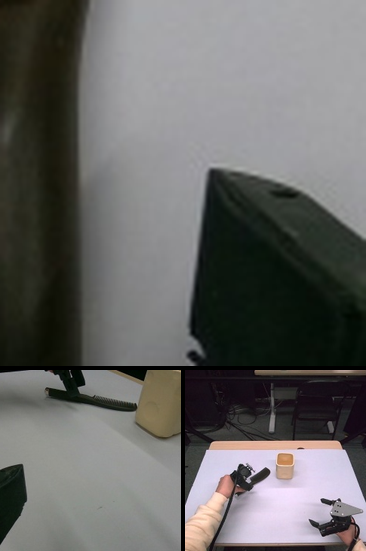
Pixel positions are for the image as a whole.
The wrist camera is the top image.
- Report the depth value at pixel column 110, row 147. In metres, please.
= 0.131
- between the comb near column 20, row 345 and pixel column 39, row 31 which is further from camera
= pixel column 39, row 31
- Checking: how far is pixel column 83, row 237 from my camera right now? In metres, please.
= 0.129
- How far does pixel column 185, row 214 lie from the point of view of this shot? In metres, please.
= 0.132
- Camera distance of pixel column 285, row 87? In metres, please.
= 0.136
